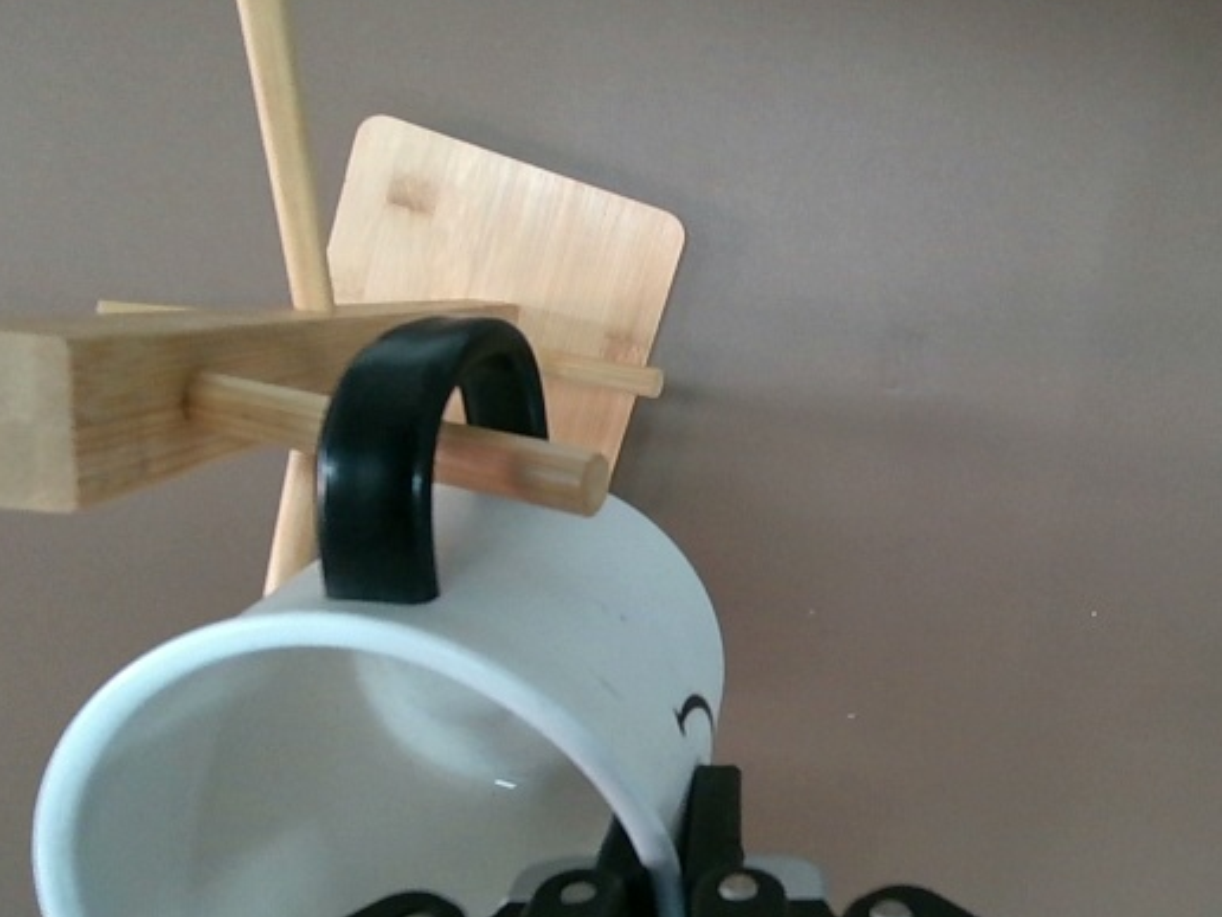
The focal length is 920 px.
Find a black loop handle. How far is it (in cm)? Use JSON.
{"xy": [380, 439], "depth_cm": 11.9}
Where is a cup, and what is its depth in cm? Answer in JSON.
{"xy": [316, 757], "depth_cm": 17.4}
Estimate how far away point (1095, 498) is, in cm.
48.6
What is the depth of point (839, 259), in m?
0.455
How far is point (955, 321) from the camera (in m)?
0.463
